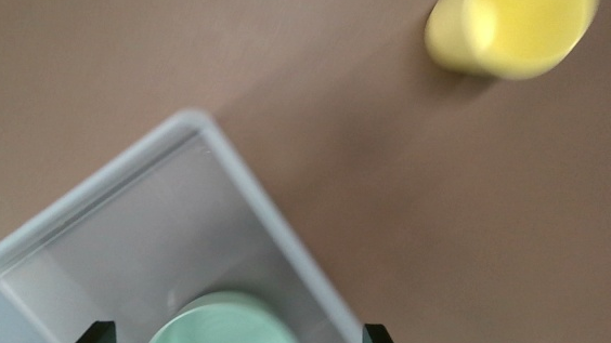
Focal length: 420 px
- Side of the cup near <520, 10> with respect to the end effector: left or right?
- right
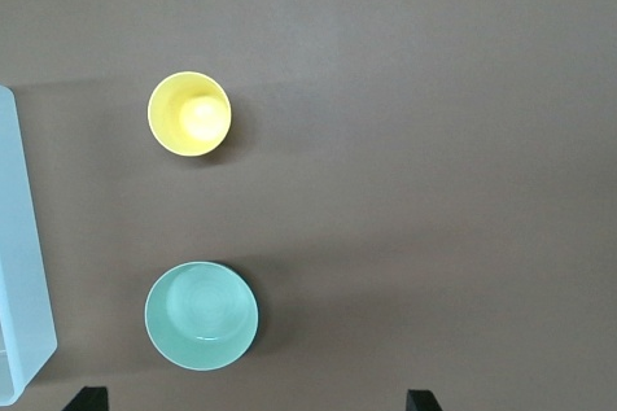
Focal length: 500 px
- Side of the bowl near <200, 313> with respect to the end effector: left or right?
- left
